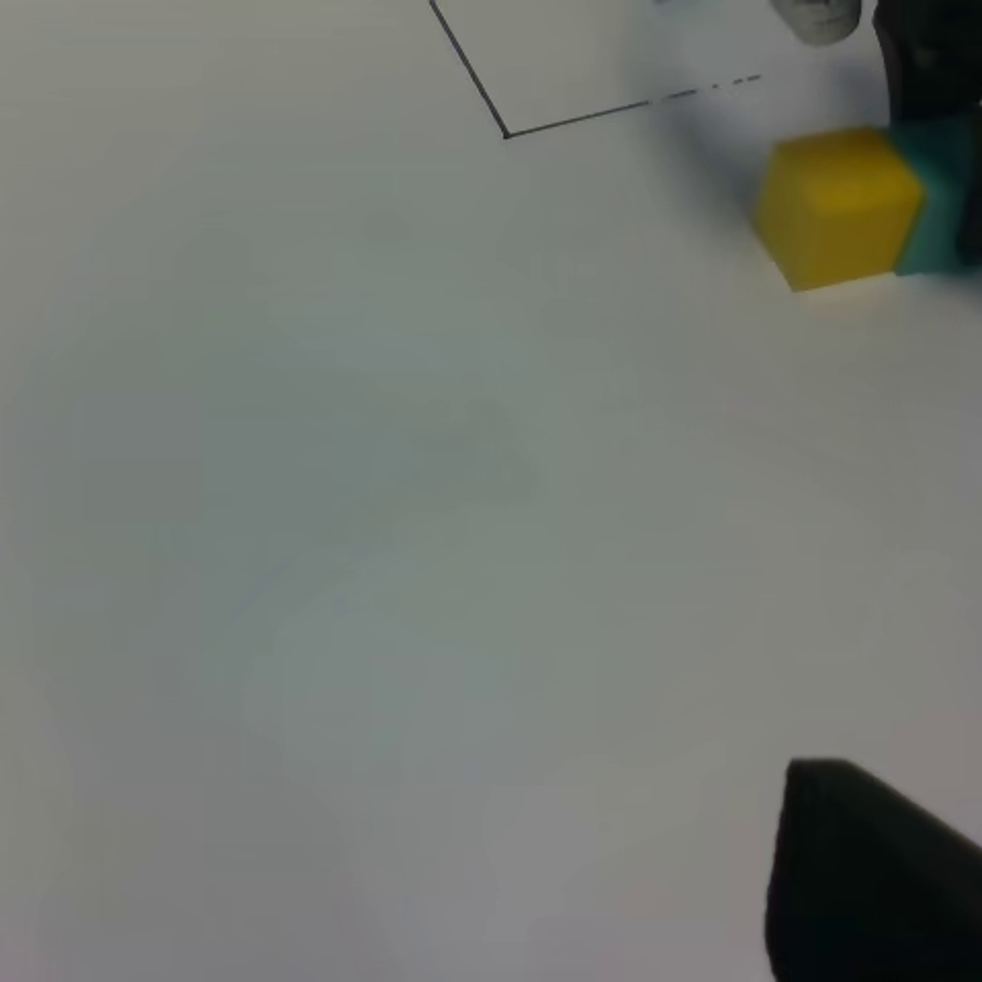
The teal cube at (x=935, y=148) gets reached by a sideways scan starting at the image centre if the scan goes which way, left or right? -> Right
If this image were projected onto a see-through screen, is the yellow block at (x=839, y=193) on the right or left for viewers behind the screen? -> Left
